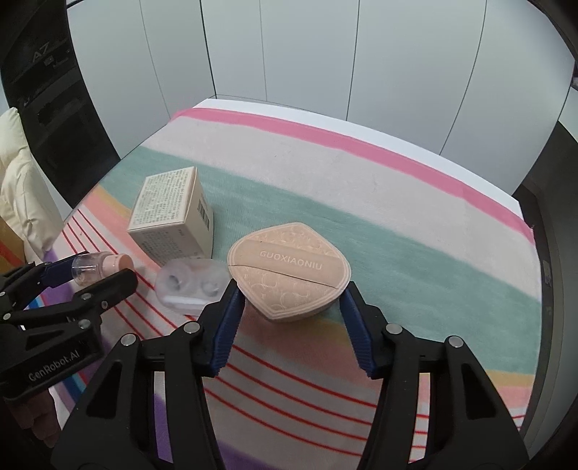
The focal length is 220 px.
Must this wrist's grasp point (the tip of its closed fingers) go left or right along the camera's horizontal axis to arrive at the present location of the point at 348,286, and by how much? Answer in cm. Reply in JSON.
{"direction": "right", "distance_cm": 2.9}

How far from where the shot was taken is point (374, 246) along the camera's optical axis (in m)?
0.161

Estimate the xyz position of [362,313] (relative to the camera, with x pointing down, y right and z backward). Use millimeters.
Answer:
(36, 31, -86)

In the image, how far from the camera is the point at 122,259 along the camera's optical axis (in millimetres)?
122

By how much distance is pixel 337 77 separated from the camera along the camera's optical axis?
0.801m

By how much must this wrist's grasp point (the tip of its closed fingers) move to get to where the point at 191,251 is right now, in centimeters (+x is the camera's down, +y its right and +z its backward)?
(-2.1, -6.6, -0.6)

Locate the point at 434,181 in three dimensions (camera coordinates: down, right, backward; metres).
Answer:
(-0.051, 0.159, -0.203)

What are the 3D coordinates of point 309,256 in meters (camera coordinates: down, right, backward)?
(0.016, 0.011, -0.122)

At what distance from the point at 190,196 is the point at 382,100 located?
0.954 meters

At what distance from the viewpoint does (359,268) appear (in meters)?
0.151

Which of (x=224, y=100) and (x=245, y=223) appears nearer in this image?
(x=245, y=223)

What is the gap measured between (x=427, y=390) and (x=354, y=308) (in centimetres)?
9.6

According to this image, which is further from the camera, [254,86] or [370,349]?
[254,86]

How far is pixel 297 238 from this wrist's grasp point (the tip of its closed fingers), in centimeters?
3.1

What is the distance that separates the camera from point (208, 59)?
1017mm

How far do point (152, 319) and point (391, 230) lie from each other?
197 mm

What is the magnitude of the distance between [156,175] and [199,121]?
185 mm

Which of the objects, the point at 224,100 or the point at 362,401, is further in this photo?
the point at 224,100

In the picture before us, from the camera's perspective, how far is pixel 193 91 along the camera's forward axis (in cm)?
107.9

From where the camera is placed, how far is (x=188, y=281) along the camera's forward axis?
133mm

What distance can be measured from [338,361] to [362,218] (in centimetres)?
11.2

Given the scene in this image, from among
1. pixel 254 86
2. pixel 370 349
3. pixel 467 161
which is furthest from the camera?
pixel 254 86

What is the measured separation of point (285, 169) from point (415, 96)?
83.7cm

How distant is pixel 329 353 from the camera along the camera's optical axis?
11.9 centimetres

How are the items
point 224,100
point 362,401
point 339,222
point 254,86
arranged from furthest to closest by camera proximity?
point 254,86, point 224,100, point 339,222, point 362,401

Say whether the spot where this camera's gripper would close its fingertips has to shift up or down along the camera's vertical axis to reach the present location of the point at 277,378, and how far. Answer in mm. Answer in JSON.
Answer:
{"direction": "down", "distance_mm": 53}

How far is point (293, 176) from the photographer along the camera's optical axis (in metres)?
0.204
